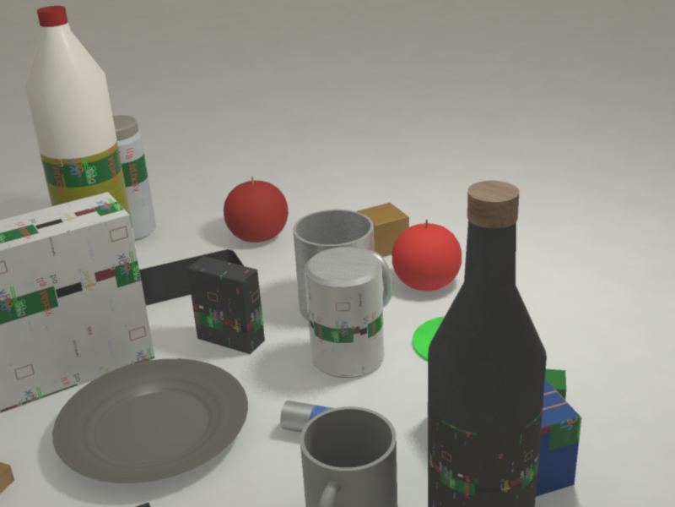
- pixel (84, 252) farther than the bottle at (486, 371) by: 28 cm.
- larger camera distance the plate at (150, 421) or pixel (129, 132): Pixel (129, 132).
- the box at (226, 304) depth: 89 cm.
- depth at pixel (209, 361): 90 cm.
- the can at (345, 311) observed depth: 82 cm.
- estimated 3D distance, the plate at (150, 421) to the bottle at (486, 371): 39 cm.
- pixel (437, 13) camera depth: 212 cm.
